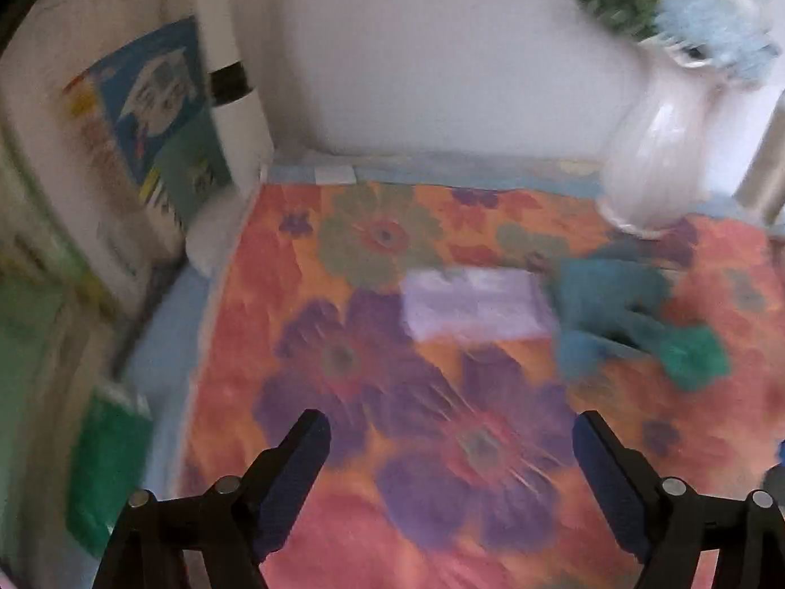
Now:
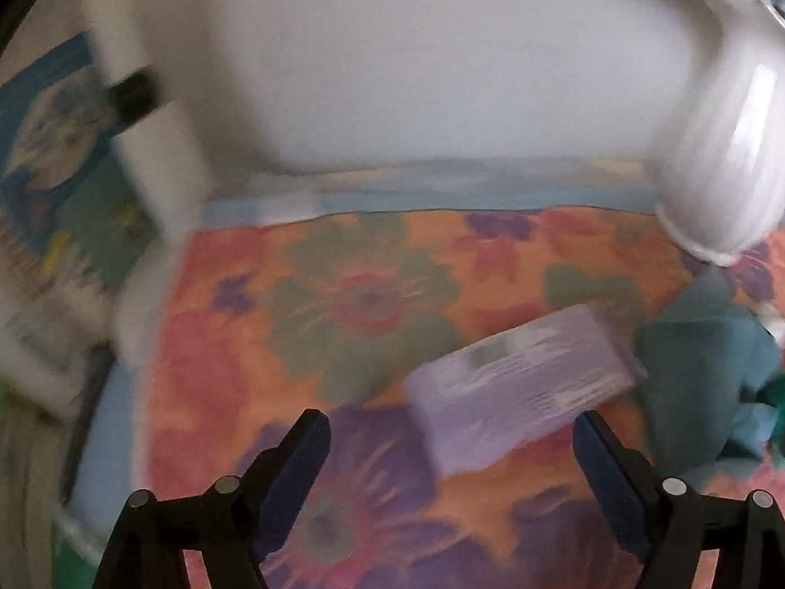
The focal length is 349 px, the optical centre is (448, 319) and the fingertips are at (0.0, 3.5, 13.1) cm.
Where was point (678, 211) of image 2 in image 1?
[613, 198]
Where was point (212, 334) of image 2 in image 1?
[278, 246]
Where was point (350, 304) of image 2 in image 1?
[372, 236]
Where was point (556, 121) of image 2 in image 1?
[529, 129]
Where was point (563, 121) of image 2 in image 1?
[535, 129]
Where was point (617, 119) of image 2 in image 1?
[576, 129]
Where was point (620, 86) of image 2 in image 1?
[577, 105]
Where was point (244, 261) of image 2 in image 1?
[302, 205]
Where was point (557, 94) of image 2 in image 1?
[530, 109]
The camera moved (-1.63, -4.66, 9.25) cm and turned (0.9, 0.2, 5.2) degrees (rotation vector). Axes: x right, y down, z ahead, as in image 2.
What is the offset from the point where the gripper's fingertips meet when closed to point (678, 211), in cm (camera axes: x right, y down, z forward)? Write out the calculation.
Match in image 1: (613, 198)
Lens distortion: too large to triangulate
Estimated depth ≈ 17.6 cm
Right of the camera ≈ 14.4 cm
Down from the camera ≈ -6.8 cm
From the fingertips = (right, down, depth) − fingertips = (14.4, -6.8, 17.6) − (0.0, 3.5, 13.1) = (14.4, -10.3, 4.5) cm
Between the fingers? no
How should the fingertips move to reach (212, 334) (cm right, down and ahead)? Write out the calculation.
Match in image 1: (278, 246)
Lens distortion: too large to triangulate
Estimated depth ≈ 14.4 cm
Right of the camera ≈ -11.7 cm
Down from the camera ≈ 0.7 cm
From the fingertips = (right, down, depth) − fingertips = (-11.7, 0.7, 14.4) − (0.0, 3.5, 13.1) = (-11.7, -2.8, 1.3) cm
Between the fingers? no
